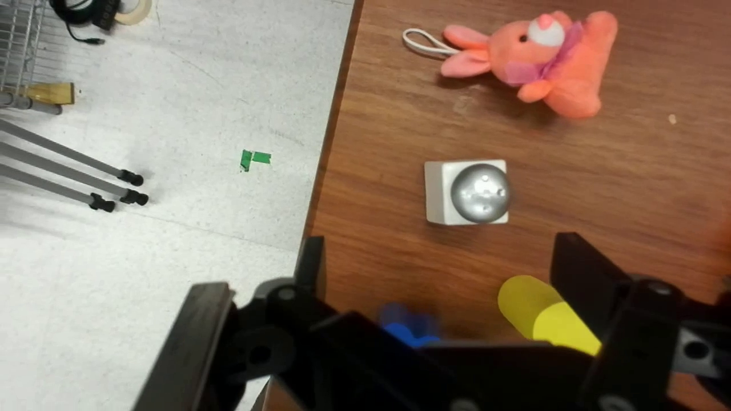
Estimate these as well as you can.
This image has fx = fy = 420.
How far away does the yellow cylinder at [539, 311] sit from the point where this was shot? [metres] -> Looks like 0.19 metres.
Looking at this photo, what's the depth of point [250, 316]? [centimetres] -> Its depth is about 11 centimetres.
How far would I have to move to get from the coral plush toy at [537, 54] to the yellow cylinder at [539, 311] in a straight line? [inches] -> approx 5 inches
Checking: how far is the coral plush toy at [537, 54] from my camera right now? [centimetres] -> That's 22 centimetres.
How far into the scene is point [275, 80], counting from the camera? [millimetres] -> Its depth is about 1026 millimetres.
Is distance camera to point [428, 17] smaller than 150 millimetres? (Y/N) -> N
